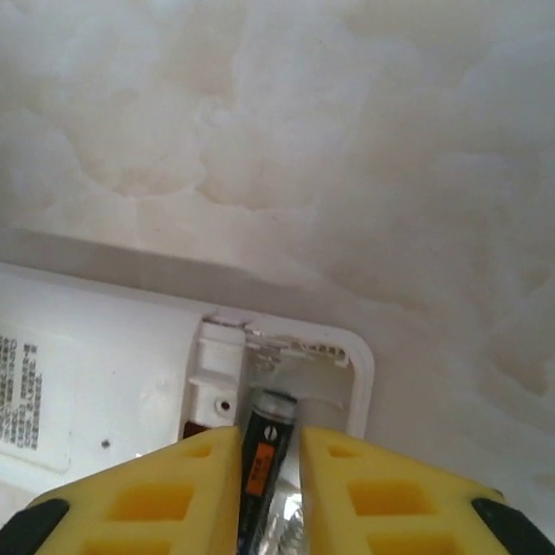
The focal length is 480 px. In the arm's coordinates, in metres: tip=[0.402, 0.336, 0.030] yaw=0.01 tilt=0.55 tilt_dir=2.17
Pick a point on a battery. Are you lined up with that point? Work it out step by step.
Battery: pixel (266, 459)
Where the gripper would land: (277, 442)
Error right in the picture ≈ -0.003 m
Error up in the picture ≈ -0.003 m
Picture right, in the arm's axes = (cos(yaw), sin(yaw)) = (cos(0.01), sin(0.01)) = (1.000, 0.010)
Picture up, in the arm's axes = (-sin(yaw), cos(yaw)) = (-0.010, 1.000)
Move = error right × picture right + error up × picture up = -0.003 × (1.000, 0.010) + (-0.003) × (-0.010, 1.000) = (-0.003, -0.003) m
Goal = tip + move = (0.402, 0.336) + (-0.003, -0.003) = (0.399, 0.333) m
Length of the move = √((-0.003)² + (-0.003)²) = 0.004 m
Lined up (within 0.02 m)? 0.004 < 0.02, so yes
